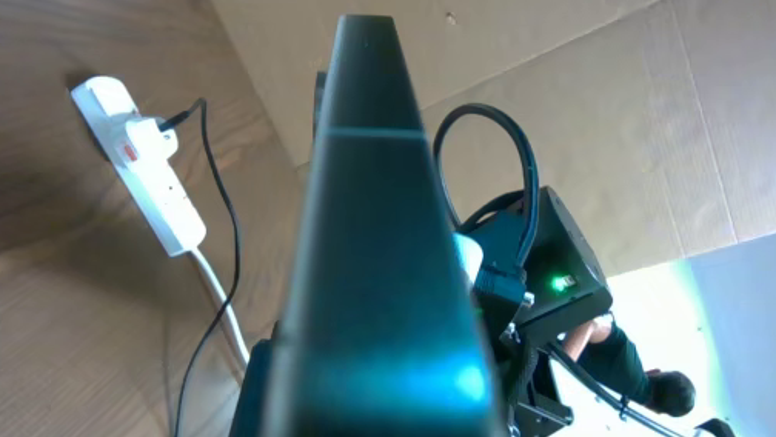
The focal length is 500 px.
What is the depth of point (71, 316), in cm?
43.3
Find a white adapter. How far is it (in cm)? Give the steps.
Pixel: (139, 145)
Opposite edges: (100, 77), (201, 241)
Size in pixels = sqrt((201 - 100)**2 + (241 - 77)**2) = 193 px
Physical size ~ 20.2 cm
Distance = focal length * physical size / size in pixels = 500 * 20.2 / 193 = 52.3 cm
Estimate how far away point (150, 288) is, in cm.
52.5
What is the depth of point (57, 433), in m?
0.388
